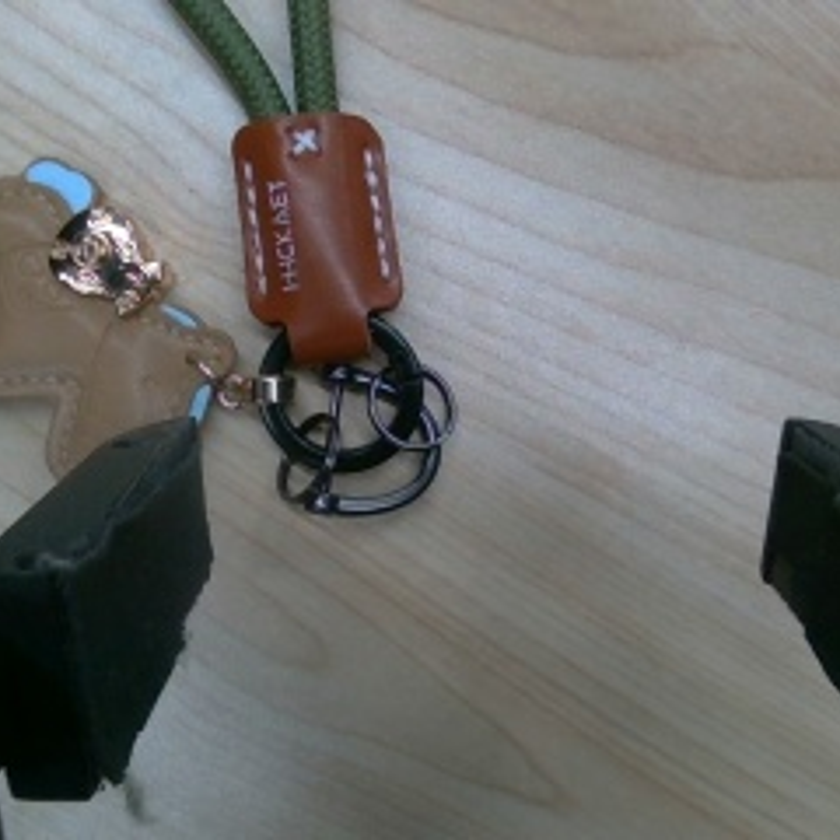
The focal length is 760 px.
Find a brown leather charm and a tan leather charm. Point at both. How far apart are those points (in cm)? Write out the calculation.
Brown leather charm: at (309, 155), depth ≈ 12.1 cm
Tan leather charm: at (47, 344), depth ≈ 12.5 cm
Gap across the image ≈ 5.3 cm
Depth gap = 12.5 − 12.1 = 0.4 cm
Total distance = √(gap across the image² + depth gap²) = √(5.3² + 0.4²) = 5.3 cm
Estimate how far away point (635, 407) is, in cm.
13.6
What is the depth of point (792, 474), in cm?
8.9
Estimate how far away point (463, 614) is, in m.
0.133
